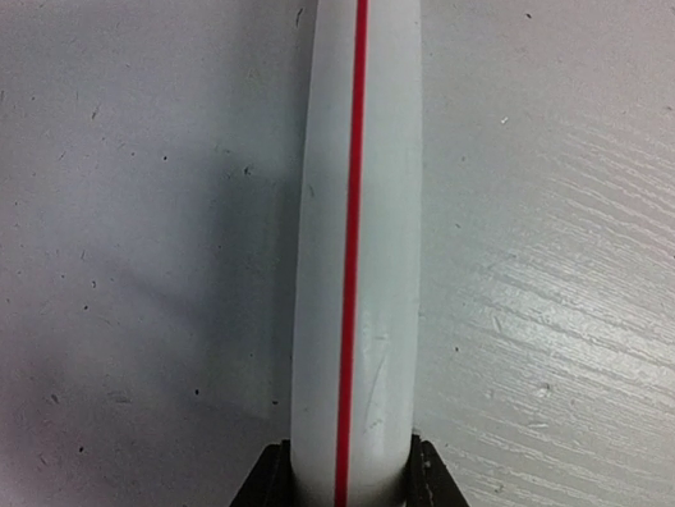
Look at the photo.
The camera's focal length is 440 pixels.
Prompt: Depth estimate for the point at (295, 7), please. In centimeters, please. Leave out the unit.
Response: 11.7

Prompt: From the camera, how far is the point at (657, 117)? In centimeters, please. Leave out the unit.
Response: 9.6

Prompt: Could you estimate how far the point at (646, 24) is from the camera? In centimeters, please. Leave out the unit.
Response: 9.8

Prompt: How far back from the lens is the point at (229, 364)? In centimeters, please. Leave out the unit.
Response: 11.1

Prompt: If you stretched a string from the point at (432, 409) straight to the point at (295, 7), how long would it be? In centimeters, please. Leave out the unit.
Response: 11.9

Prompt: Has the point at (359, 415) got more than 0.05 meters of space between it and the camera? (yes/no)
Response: yes

